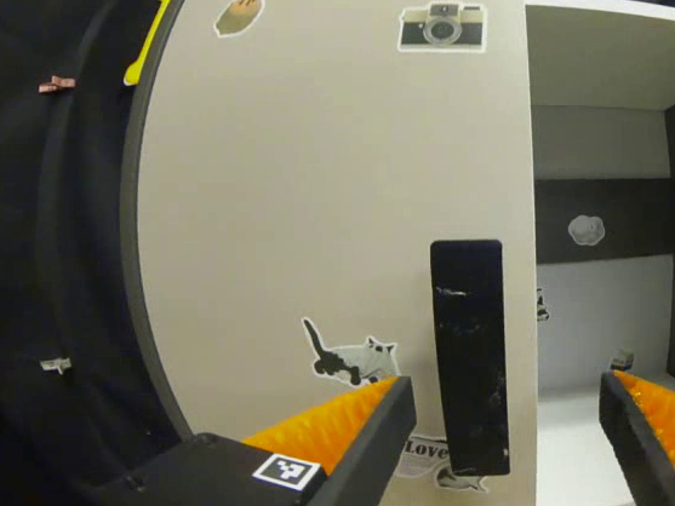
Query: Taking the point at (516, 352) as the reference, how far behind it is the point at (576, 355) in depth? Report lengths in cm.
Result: 23.2
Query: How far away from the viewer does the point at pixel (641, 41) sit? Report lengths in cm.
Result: 16.0
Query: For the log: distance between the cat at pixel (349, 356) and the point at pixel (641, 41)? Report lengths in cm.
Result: 29.1
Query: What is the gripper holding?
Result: Nothing
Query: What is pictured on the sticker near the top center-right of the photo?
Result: A camera
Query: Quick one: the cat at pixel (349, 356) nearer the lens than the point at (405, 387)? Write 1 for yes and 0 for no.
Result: 0
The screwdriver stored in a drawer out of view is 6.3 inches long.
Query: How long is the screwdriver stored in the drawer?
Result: The screwdriver is 6.3 inches long.
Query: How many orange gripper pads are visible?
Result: Two
